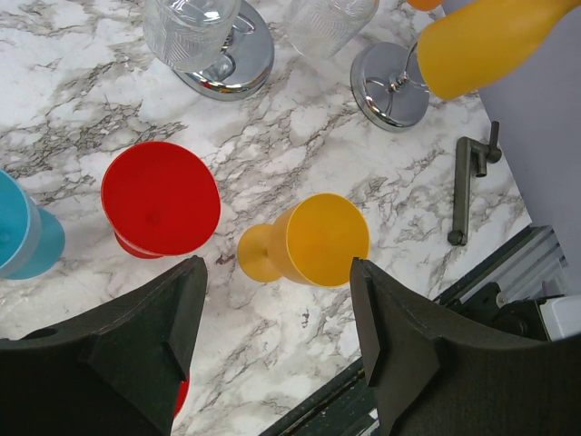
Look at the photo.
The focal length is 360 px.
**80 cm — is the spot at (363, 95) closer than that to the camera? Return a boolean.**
true

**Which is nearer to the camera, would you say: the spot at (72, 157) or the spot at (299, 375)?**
spot at (72, 157)

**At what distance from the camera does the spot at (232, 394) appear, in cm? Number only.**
42

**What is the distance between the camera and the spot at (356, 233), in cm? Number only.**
33

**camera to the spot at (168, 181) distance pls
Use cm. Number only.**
27

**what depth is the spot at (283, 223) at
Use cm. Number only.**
31

